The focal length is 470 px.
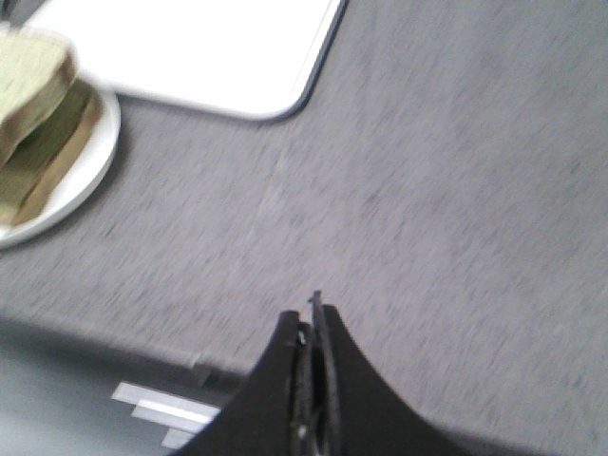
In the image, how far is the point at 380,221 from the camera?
34.9 centimetres

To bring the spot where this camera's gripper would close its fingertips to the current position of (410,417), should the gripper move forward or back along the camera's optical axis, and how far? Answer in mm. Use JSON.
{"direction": "back", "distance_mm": 47}

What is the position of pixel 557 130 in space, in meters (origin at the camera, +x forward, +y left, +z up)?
(0.400, -0.217, 0.073)

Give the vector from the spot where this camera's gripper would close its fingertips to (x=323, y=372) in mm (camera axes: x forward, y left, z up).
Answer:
(-30, -1, 3)

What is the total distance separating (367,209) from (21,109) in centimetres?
25.4

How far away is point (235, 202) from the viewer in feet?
1.18

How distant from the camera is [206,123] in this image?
1.335ft

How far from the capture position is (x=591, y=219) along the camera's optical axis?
1.144ft

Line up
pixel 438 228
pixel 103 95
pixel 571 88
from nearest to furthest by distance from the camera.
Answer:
pixel 438 228, pixel 103 95, pixel 571 88

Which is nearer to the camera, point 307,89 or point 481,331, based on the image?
point 481,331

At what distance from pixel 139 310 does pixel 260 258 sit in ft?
0.29

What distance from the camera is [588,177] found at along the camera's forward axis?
372 mm

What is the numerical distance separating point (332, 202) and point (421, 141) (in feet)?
0.33

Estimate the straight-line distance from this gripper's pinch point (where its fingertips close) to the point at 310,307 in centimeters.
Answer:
19.7

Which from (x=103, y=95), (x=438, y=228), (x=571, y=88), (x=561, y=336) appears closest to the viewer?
(x=561, y=336)

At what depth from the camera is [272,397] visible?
0.250 ft

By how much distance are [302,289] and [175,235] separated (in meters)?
0.10

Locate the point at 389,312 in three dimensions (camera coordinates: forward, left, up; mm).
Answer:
(309, -59, -63)

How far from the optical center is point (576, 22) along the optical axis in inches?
19.03

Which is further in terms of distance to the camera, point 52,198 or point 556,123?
point 556,123

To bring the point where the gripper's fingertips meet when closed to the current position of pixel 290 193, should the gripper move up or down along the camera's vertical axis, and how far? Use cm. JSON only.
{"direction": "up", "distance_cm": 5.0}

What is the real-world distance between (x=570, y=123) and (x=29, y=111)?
0.43m

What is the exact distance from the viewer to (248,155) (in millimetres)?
386

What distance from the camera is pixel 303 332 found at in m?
0.10

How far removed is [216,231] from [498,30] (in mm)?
353

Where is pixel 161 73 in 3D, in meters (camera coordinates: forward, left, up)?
(0.433, 0.129, 0.132)

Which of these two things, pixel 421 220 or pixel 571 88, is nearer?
pixel 421 220
